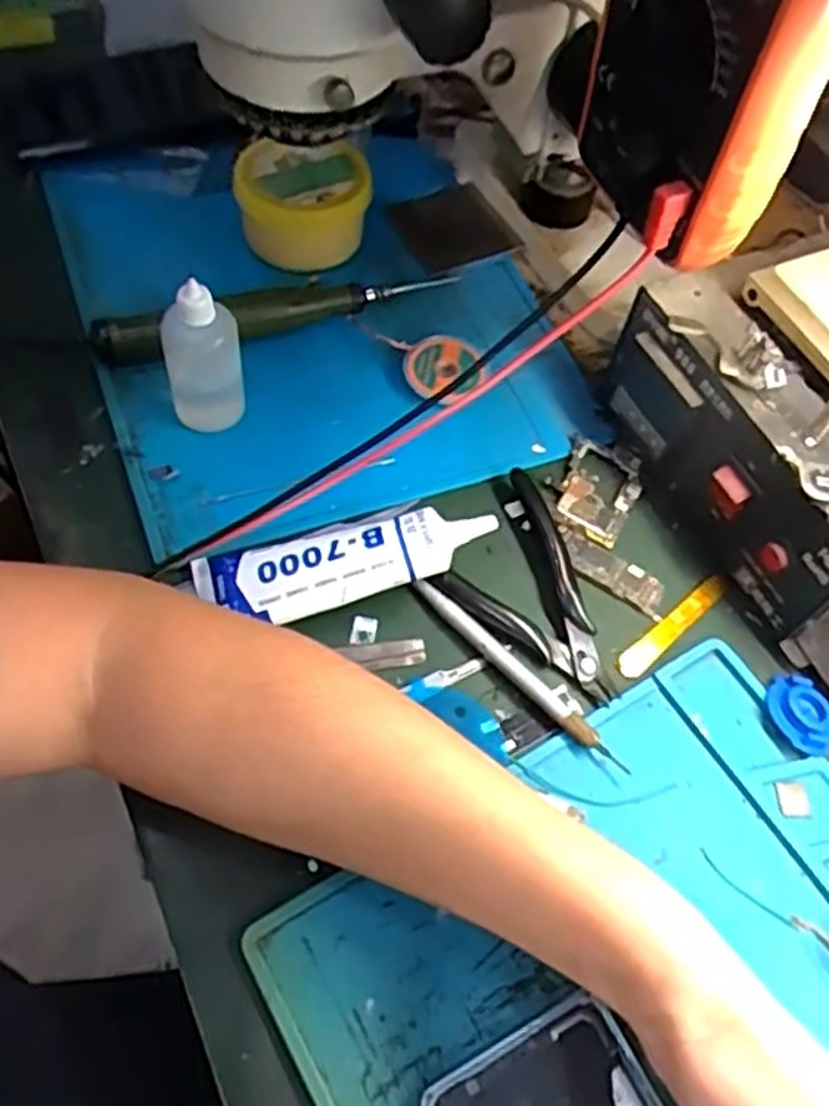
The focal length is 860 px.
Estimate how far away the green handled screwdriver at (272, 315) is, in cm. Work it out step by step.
Opposite edges: (92, 347), (454, 278)
Physical span across the view ≈ 20.4 cm
Span in pixels = √((454 - 92)² + (347 - 278)²) = 369 px
Depth = focal length × physical span / span in pixels = 860 × 20.4 / 369 = 47.5 cm
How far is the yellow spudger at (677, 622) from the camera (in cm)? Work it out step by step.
Opposite edges: (621, 674), (723, 583)
Physical span across the view ≈ 6.5 cm
Span in pixels = √((723 - 621)² + (674 - 583)²) = 137 px
Depth = focal length × physical span / span in pixels = 860 × 6.5 / 137 = 40.8 cm
